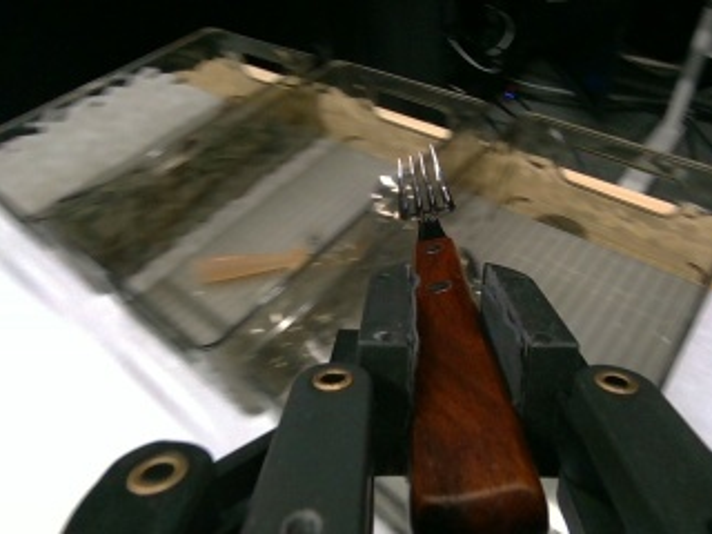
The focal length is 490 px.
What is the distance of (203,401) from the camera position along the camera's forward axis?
12.05 inches

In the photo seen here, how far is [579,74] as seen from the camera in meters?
1.453

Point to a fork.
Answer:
[423,190]

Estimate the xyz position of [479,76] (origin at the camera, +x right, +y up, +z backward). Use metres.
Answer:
(0.401, 0.616, -1.534)

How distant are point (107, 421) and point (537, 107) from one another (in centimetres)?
162.8

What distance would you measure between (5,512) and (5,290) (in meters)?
0.190

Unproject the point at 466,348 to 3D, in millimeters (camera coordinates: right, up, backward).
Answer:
(21, -15, -91)

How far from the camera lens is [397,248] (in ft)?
0.930

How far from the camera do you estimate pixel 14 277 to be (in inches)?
16.33

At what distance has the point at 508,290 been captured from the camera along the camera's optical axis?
0.298 ft

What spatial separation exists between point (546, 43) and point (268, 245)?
158.0cm

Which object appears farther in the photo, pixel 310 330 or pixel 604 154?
pixel 604 154

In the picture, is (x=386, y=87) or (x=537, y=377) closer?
(x=537, y=377)

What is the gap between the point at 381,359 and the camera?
7.5cm

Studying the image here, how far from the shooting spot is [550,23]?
152.1 cm

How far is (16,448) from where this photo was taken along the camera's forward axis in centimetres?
30.8

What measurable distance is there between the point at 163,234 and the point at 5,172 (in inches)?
5.93

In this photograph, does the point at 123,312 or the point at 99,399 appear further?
the point at 123,312
